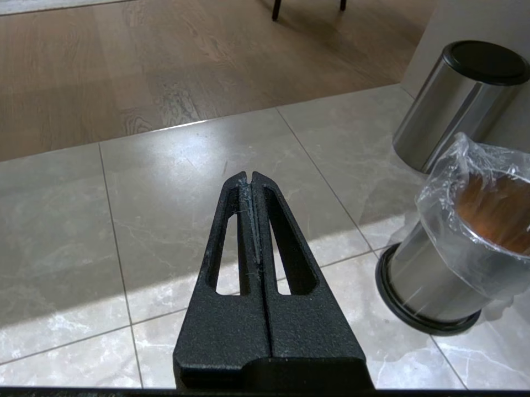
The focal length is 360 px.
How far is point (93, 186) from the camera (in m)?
1.020
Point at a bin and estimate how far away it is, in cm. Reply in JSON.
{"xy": [479, 73], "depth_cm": 85.0}
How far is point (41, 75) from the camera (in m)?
1.389
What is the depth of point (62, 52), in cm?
149.8
